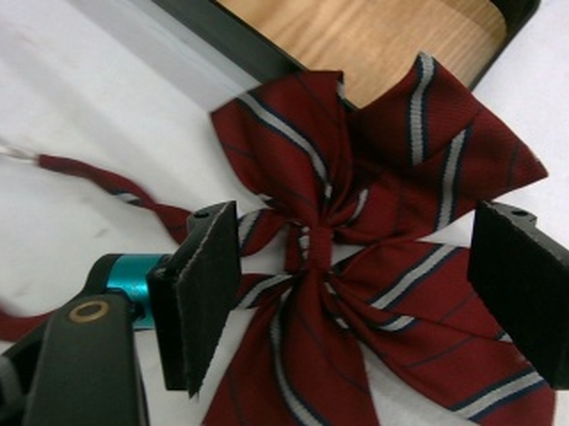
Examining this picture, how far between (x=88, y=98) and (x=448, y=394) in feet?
0.581

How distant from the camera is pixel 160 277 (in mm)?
67

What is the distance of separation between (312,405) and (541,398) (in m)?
0.078

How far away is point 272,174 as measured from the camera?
138 millimetres

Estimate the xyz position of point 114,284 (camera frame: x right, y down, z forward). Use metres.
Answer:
(-0.031, 0.013, 0.074)

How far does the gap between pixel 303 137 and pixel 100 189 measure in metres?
0.080

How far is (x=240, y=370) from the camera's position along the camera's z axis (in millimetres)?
129

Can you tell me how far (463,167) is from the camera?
128 millimetres

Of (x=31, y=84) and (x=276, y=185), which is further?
(x=31, y=84)

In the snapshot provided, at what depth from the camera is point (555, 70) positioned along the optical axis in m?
0.168

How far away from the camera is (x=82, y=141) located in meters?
0.157

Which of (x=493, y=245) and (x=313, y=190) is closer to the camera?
(x=493, y=245)

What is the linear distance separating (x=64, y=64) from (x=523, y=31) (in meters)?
0.205

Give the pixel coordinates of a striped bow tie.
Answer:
(365, 267)

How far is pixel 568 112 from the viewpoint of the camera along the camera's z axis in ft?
0.532

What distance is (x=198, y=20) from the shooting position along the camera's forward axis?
0.159m

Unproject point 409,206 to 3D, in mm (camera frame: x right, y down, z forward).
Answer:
(49, -2, 148)
